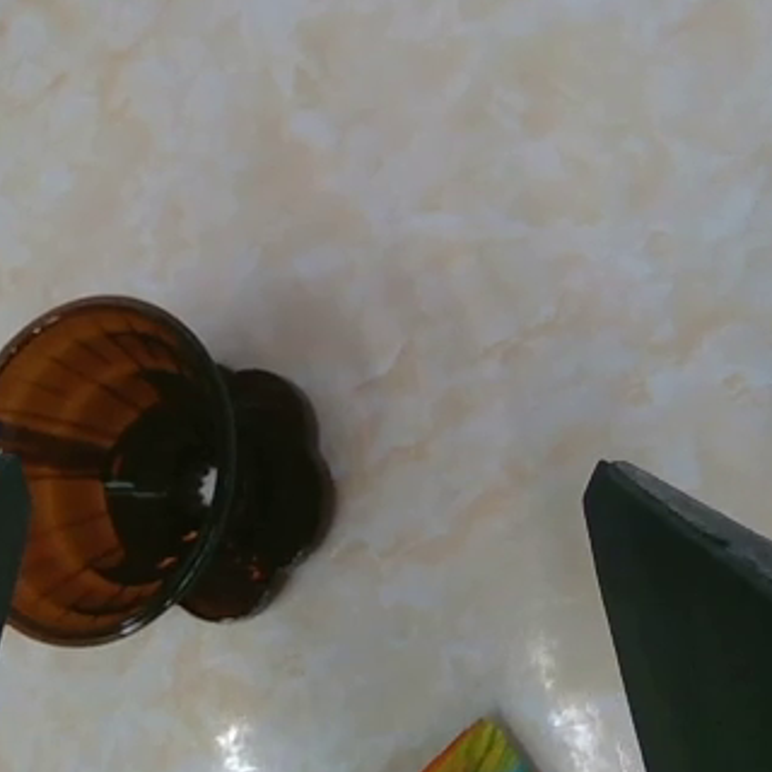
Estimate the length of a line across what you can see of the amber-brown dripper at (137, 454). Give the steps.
Actual size ≈ 9.6 cm
Edges: (100, 298), (173, 603)
Size in pixels = sqrt((173 - 100)^2 + (603 - 298)^2) = 314 px
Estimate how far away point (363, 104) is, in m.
0.37
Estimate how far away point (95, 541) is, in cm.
33.6
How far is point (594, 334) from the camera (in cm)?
31.1
